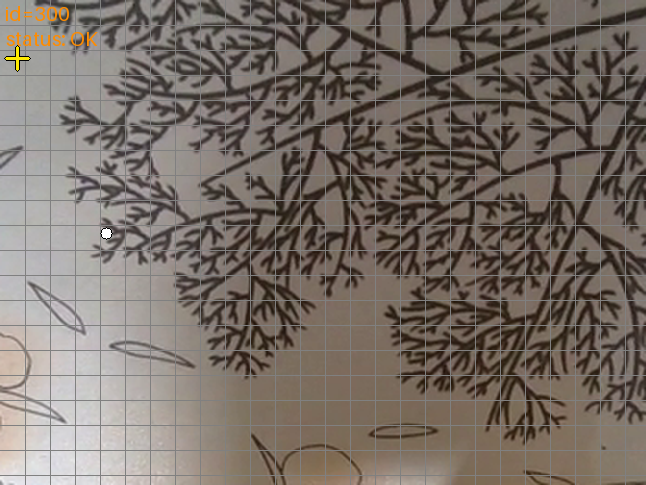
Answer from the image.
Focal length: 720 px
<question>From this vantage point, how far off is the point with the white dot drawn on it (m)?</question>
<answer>0.081 metres</answer>
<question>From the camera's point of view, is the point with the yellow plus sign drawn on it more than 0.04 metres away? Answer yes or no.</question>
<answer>yes</answer>
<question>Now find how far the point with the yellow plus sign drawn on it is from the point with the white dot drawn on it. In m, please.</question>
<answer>0.020 metres</answer>
